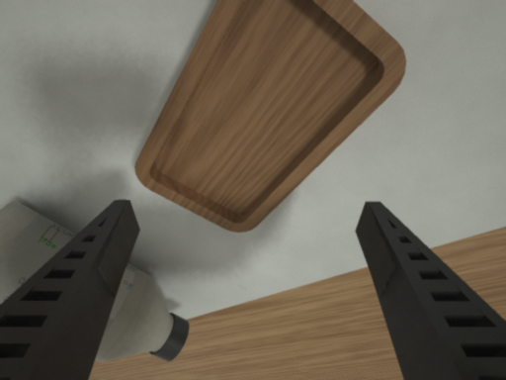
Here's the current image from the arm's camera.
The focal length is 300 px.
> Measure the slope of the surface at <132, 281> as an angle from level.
75°.
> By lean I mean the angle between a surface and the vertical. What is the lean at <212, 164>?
90°.
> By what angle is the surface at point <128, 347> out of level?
41°.
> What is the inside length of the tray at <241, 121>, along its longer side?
102 mm.
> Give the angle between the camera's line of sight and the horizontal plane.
51°.
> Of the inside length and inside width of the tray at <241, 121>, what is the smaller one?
55 mm.
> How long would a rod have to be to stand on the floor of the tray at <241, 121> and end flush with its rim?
8 mm.
